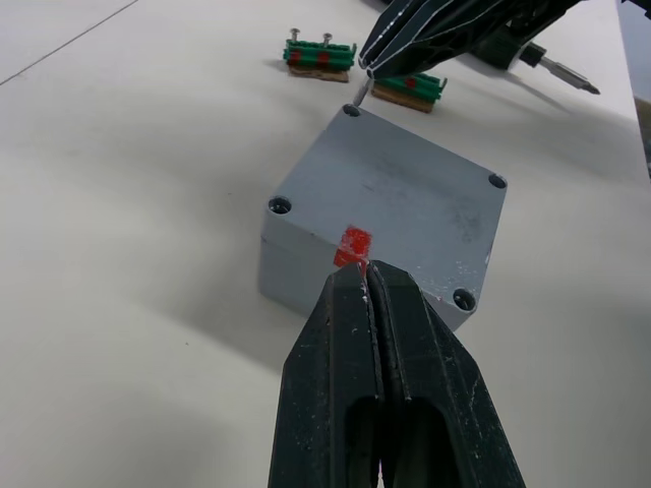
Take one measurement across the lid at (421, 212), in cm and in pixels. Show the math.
Actual size ≈ 7.7 cm
Opposite edges: (294, 169), (493, 237)
Apparent size = sqrt((493 - 294)^2 + (237 - 169)^2) = 210 px
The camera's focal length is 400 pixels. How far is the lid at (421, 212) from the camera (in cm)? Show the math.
Distance = focal length * actual size / apparent size = 400 * 7.7 / 210 = 14.7 cm
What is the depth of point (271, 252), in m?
0.148
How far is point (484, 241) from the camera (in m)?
0.144
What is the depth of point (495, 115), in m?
0.294
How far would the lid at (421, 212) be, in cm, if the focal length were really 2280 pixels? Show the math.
Distance = focal length * actual size / apparent size = 2280 * 7.7 / 210 = 83.6 cm
